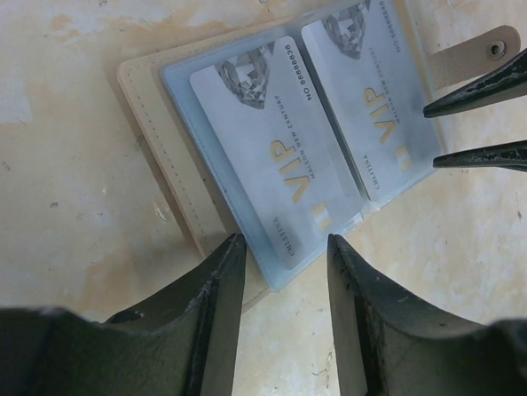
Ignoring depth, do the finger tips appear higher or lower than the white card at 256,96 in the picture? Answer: In the picture, the finger tips appear lower than the white card at 256,96.
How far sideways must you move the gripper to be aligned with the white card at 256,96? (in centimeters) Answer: I'd say 1.2 centimeters left.
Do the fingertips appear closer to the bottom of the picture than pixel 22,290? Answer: No.
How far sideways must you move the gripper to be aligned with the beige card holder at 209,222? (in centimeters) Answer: I'd say 3.0 centimeters left.
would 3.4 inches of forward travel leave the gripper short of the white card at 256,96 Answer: no
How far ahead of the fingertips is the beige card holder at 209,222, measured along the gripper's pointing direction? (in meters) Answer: It's 0.008 meters.
